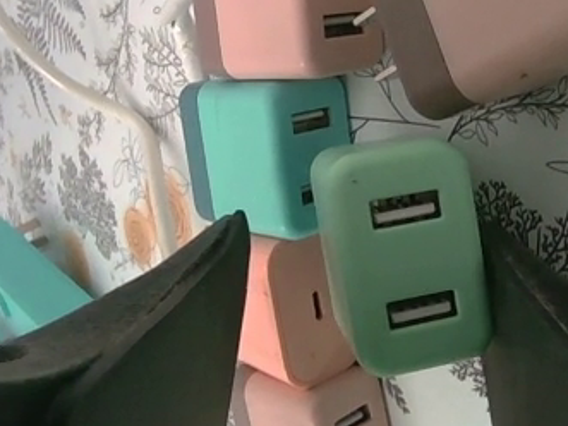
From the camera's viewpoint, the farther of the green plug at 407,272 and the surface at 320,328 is the surface at 320,328.
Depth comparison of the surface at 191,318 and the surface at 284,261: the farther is the surface at 284,261.
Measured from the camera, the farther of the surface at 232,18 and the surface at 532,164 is the surface at 232,18.
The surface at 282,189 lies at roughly 165 millimetres from the camera.
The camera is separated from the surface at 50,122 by 391 millimetres.
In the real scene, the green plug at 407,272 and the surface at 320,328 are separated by 67 millimetres, point to point.
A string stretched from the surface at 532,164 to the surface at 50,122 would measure 318 millimetres.
